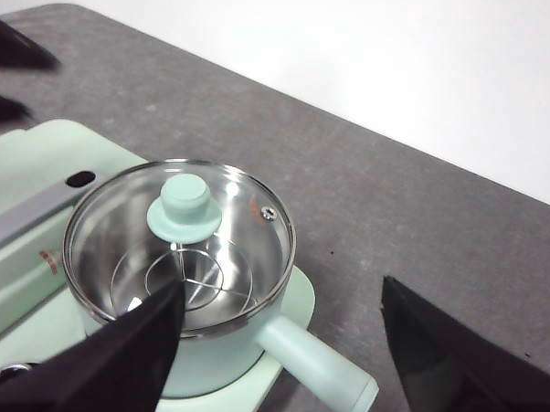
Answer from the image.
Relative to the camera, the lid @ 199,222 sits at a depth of 27.0 centimetres.
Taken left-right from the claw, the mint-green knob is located 6.4 centimetres left.
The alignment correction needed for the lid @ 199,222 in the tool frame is 5.5 centimetres left and 4.3 centimetres down.
